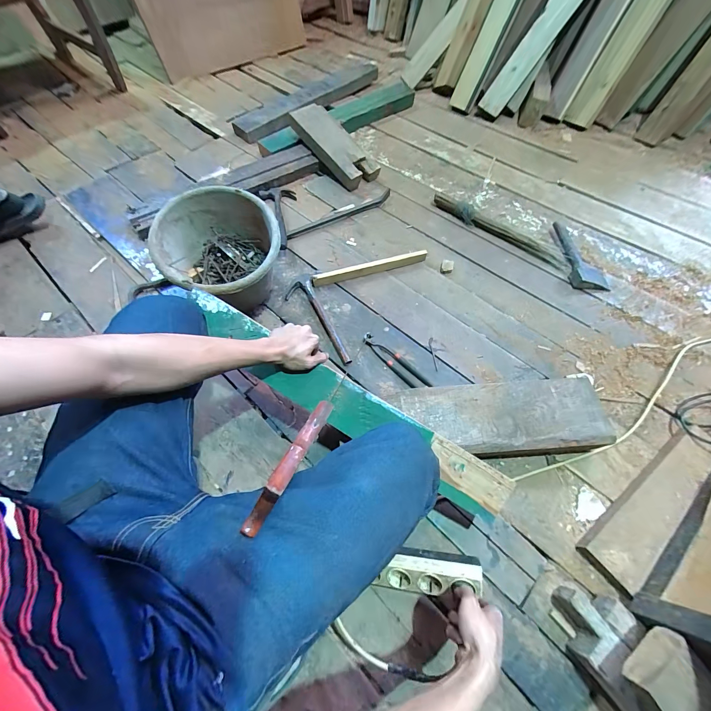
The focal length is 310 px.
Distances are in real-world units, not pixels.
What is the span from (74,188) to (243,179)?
0.642 m

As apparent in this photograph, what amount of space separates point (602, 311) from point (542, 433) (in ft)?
1.554

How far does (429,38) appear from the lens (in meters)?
1.367

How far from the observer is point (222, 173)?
1.105 metres

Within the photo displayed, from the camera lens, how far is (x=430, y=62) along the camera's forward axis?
1.463m

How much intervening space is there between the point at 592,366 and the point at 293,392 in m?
0.752

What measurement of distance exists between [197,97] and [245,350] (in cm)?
180.9

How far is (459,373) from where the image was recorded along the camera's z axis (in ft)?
2.571

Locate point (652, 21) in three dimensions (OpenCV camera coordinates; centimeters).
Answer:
(100.1, -112.4, 104.5)

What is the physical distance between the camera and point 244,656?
1.038 feet

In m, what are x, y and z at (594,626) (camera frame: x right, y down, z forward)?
(0.404, 0.457, 0.524)

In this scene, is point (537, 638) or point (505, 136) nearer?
point (537, 638)

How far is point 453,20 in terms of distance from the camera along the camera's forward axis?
4.123ft

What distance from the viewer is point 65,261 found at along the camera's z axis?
3.168ft

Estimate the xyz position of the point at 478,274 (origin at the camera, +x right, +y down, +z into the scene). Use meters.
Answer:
(0.375, -0.248, 0.944)

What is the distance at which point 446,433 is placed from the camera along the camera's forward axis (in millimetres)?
640

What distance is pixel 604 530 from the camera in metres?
0.615

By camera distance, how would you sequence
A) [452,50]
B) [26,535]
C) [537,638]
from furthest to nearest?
[452,50] > [537,638] > [26,535]

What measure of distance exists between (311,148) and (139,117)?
0.893 m

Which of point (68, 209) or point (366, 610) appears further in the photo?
point (68, 209)

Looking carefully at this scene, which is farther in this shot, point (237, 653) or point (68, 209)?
point (68, 209)

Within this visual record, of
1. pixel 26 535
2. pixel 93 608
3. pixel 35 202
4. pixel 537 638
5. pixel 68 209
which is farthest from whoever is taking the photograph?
pixel 68 209

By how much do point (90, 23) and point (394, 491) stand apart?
2256mm
